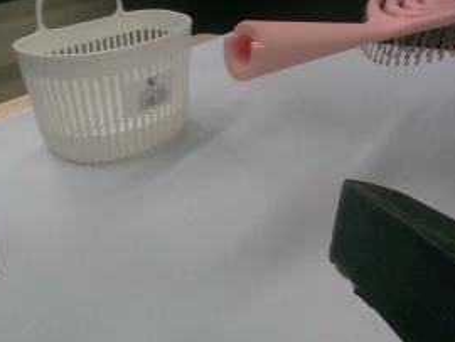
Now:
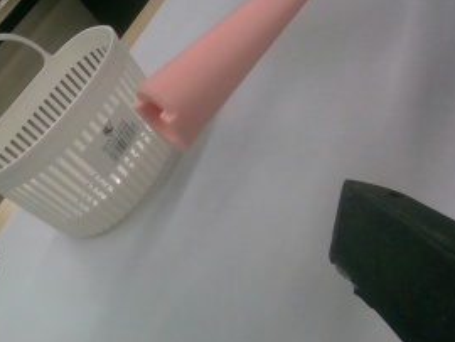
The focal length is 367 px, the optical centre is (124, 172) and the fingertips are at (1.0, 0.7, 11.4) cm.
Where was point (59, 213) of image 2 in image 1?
[70, 123]
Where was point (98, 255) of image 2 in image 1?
[75, 179]
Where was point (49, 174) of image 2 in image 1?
[90, 84]
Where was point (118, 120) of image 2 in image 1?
[161, 81]
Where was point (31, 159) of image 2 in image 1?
[84, 62]
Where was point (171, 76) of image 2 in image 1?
[271, 25]
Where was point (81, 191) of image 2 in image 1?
[101, 115]
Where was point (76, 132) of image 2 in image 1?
[130, 66]
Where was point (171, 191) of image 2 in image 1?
[166, 158]
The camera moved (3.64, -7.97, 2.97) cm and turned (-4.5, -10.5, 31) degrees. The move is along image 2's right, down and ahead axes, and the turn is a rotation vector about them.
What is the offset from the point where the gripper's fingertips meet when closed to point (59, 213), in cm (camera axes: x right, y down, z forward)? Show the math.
Same point in image 1: (70, 123)
Lens distortion: small
Corrected for the turn = (70, 123) rotated by (4.5, 10.5, -31) degrees = (109, 113)
Shift in y = 113 - 213 = -100 px
Pixels from centre = 113 - 172 = -59 px
Depth = (focal length * move down - pixels from centre * move ahead) / shift = (367 * (-7.97) - (-59) * 2.97) / (-100) = (-2924.99 - (-175.23)) / (-100) = -2749.76 / (-100) = 27.5 cm
Right of the camera = (x - centre x) * depth / focal length = (59 - 124) * 27.5 / 367 = -4.9 cm
Down from the camera = (y - centre y) * depth / focal length = (213 - 172) * 27.5 / 367 = 3.1 cm
From the fingertips = (right, down, depth) - fingertips = (-4.9, 3.1, 27.5) - (1.0, 0.7, 11.4) = (-5.9, 2.4, 16.1) cm
Between the fingers? no
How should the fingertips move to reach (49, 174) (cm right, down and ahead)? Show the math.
Same point in image 1: (90, 84)
Lens distortion: small
Corrected for the turn = (90, 84) rotated by (4.5, 10.5, -31) degrees = (106, 68)
Shift in y = 68 - 174 = -106 px
Pixels from centre = 68 - 172 = -104 px
Depth = (focal length * move down - pixels from centre * move ahead) / shift = (367 * (-7.97) - (-104) * 2.97) / (-106) = (-2924.99 - (-308.88)) / (-106) = -2616.11 / (-106) = 24.7 cm
Right of the camera = (x - centre x) * depth / focal length = (49 - 124) * 24.7 / 367 = -5.0 cm
Down from the camera = (y - centre y) * depth / focal length = (174 - 172) * 24.7 / 367 = 0.1 cm
From the fingertips = (right, down, depth) - fingertips = (-5.0, 0.1, 24.7) - (1.0, 0.7, 11.4) = (-6.0, -0.6, 13.3) cm
Between the fingers? no
